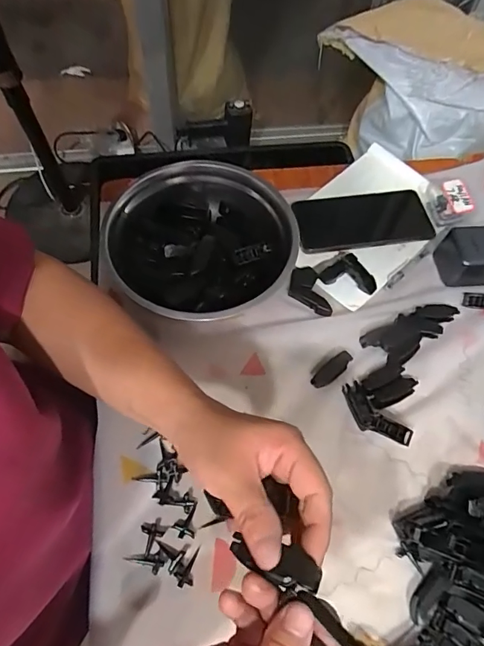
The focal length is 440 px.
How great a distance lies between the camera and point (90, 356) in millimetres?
326

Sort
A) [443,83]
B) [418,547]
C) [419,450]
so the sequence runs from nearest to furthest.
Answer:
[418,547], [419,450], [443,83]

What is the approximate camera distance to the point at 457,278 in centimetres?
52.1

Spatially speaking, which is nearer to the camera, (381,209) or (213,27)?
(381,209)

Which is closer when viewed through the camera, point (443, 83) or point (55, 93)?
point (443, 83)

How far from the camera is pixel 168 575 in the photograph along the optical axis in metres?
0.37

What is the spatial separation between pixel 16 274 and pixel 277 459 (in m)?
0.24

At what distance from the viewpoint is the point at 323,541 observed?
0.23 metres

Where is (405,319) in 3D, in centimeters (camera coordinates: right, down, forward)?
(18.2, -0.4, 48.7)

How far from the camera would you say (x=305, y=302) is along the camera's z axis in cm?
49.4

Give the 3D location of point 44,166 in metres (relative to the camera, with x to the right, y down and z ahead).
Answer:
(-0.524, -0.415, 1.162)

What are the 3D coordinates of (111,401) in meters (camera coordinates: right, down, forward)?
(-0.099, 0.060, 0.332)

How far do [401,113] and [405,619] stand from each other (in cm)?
106.4

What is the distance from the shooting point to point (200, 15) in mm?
1096

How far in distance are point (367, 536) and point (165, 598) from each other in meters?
0.18

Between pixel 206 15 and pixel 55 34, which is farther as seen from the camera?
pixel 55 34

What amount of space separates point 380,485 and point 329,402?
90mm

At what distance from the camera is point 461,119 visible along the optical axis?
1022mm

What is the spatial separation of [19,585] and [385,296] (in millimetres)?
427

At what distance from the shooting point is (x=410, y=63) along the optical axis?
3.318 ft

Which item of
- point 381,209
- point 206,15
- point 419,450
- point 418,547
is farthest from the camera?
point 206,15

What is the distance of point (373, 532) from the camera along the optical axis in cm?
39.6

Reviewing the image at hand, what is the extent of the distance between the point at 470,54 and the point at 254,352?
3.056ft
